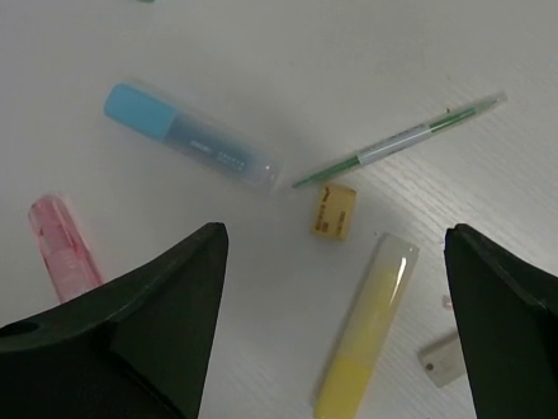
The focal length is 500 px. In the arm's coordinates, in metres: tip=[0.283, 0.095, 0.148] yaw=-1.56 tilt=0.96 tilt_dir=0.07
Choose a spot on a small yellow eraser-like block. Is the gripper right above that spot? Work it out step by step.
Small yellow eraser-like block: pixel (336, 203)
Spot straight below the gripper: (356, 223)
Gap right in the image ~ -0.012 m
Gap up in the image ~ 0.012 m
Image right, in the arm's axes = (cos(yaw), sin(yaw)) = (cos(-1.56), sin(-1.56)) = (0.011, -1.000)
Image up, in the arm's axes = (-sin(yaw), cos(yaw)) = (1.000, 0.011)
Move = gap right * image right + gap up * image up = -0.012 * (0.011, -1.000) + 0.012 * (1.000, 0.011) = (0.012, 0.012) m
Goal = tip + move = (0.283, 0.095) + (0.012, 0.012) = (0.295, 0.107) m
Distance to move = sqrt(0.012**2 + 0.012**2) = 0.017 m
Lined up (within 0.02 m)? 0.017 < 0.02, so yes
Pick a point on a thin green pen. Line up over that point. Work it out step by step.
Thin green pen: pixel (417, 133)
Spot straight below the gripper: (356, 223)
Gap right in the image ~ 0.039 m
Gap up in the image ~ 0.056 m
Image right, in the arm's axes = (cos(yaw), sin(yaw)) = (cos(-1.56), sin(-1.56)) = (0.011, -1.000)
Image up, in the arm's axes = (-sin(yaw), cos(yaw)) = (1.000, 0.011)
Move = gap right * image right + gap up * image up = 0.039 * (0.011, -1.000) + 0.056 * (1.000, 0.011) = (0.056, -0.038) m
Goal = tip + move = (0.283, 0.095) + (0.056, -0.038) = (0.339, 0.057) m
Distance to move = sqrt(0.056**2 + (-0.038)**2) = 0.068 m
Lined up to begin with (within 0.02 m)? 0.068 >= 0.02, so no
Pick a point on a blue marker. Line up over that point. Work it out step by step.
Blue marker: pixel (129, 106)
Spot straight below the gripper: (356, 223)
Gap right in the image ~ -0.142 m
Gap up in the image ~ 0.074 m
Image right, in the arm's axes = (cos(yaw), sin(yaw)) = (cos(-1.56), sin(-1.56)) = (0.011, -1.000)
Image up, in the arm's axes = (-sin(yaw), cos(yaw)) = (1.000, 0.011)
Move = gap right * image right + gap up * image up = -0.142 * (0.011, -1.000) + 0.074 * (1.000, 0.011) = (0.072, 0.143) m
Goal = tip + move = (0.283, 0.095) + (0.072, 0.143) = (0.355, 0.238) m
Distance to move = sqrt(0.072**2 + 0.143**2) = 0.160 m
Lined up to begin with (within 0.02 m)? 0.160 >= 0.02, so no
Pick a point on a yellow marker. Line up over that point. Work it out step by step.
Yellow marker: pixel (350, 368)
Spot straight below the gripper: (356, 223)
Gap right in the image ~ -0.004 m
Gap up in the image ~ -0.086 m
Image right, in the arm's axes = (cos(yaw), sin(yaw)) = (cos(-1.56), sin(-1.56)) = (0.011, -1.000)
Image up, in the arm's axes = (-sin(yaw), cos(yaw)) = (1.000, 0.011)
Move = gap right * image right + gap up * image up = -0.004 * (0.011, -1.000) + (-0.086) * (1.000, 0.011) = (-0.086, 0.003) m
Goal = tip + move = (0.283, 0.095) + (-0.086, 0.003) = (0.197, 0.098) m
Distance to move = sqrt((-0.086)**2 + 0.003**2) = 0.086 m
Lined up to begin with (within 0.02 m)? 0.086 >= 0.02, so no
